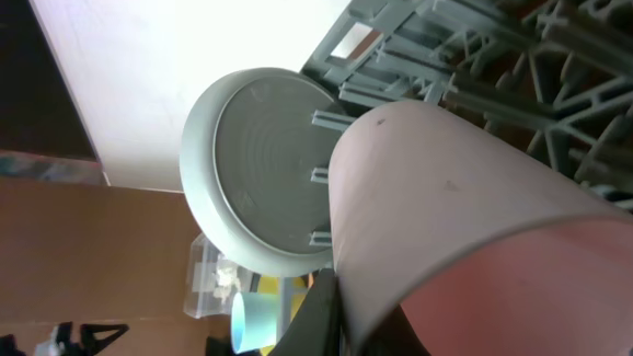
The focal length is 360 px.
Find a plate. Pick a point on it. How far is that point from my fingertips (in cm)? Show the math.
Where the fingertips would meet: pixel (346, 288), depth ≈ 9.5 cm
Plate: pixel (257, 175), depth ≈ 26.8 cm
Forward = object depth - fingertip depth = 26.8 - 9.5 = 17.3 cm
Right of the fingertips ≈ -6.7 cm
Down from the fingertips ≈ -2.1 cm
Distance = √(forward² + right² + down²) = √(17.3² + (-6.7)² + (-2.1)²) = 18.7 cm
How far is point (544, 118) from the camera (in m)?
0.20
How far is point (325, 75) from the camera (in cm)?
33.9
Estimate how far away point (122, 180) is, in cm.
109.9
